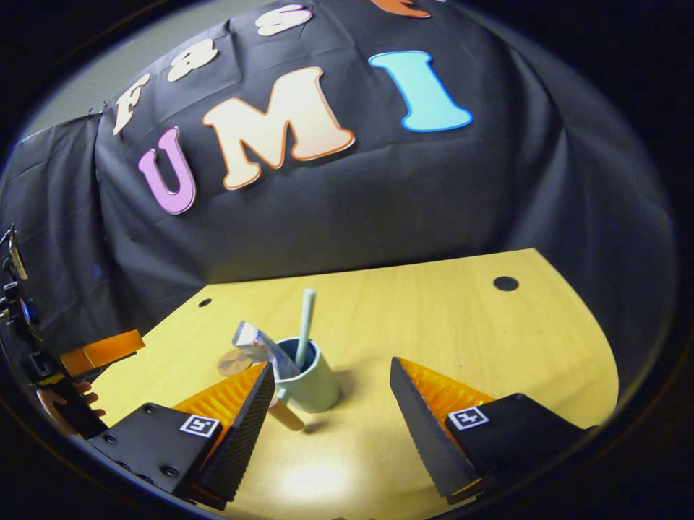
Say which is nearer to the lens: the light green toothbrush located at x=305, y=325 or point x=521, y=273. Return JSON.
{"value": "light green toothbrush located at x=305, y=325"}
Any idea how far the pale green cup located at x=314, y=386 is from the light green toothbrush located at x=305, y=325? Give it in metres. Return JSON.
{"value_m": 0.080}
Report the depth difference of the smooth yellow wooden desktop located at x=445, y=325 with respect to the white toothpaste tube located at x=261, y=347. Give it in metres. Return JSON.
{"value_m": 0.146}
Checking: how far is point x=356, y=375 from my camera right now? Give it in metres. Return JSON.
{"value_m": 0.283}
